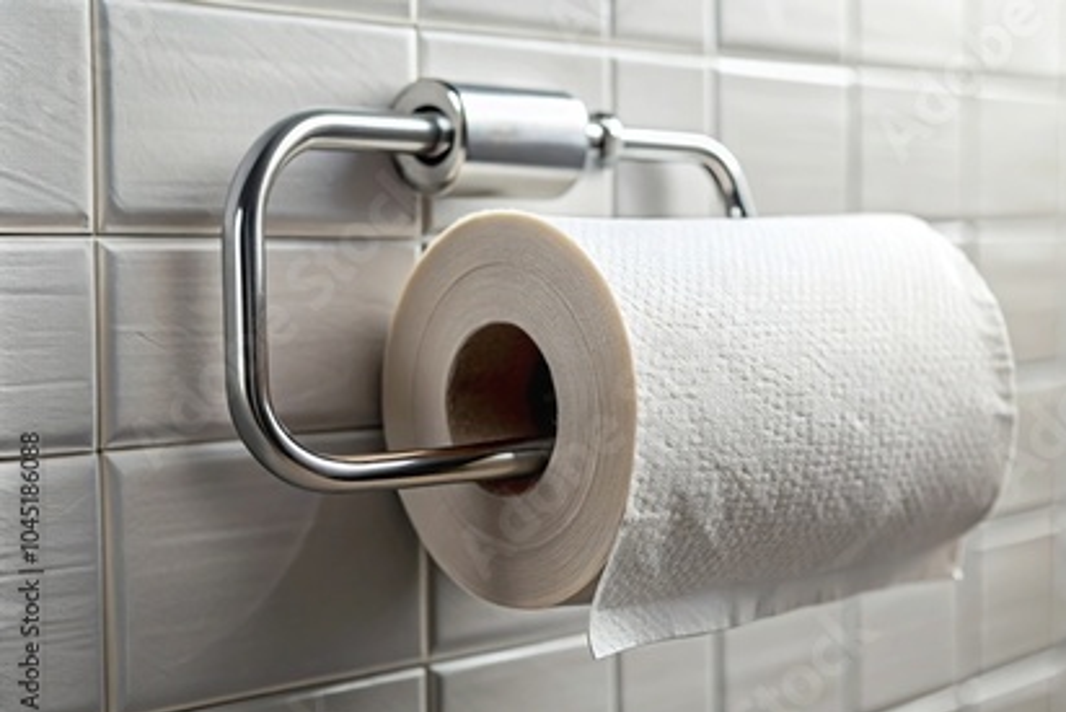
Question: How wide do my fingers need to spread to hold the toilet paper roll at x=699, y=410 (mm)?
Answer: 100 millimetres

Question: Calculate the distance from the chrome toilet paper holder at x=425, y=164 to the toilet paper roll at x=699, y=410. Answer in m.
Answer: 0.102 metres

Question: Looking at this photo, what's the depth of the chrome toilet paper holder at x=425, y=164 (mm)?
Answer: 619 millimetres

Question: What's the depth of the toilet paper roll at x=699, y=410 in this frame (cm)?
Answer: 57.5 centimetres

